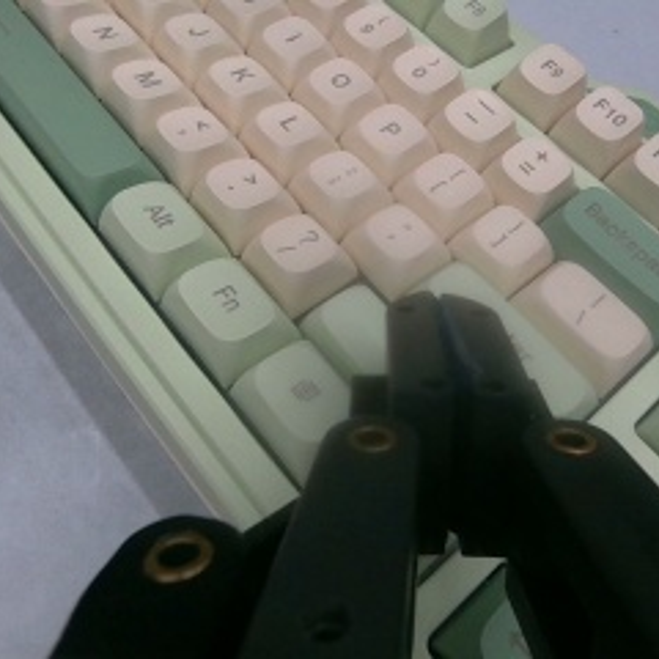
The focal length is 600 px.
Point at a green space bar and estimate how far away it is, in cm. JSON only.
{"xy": [89, 155], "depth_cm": 12.3}
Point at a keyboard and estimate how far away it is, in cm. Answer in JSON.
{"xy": [259, 163], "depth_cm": 13.5}
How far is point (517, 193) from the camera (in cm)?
13.4
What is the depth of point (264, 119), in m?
0.134
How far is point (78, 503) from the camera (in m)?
0.114
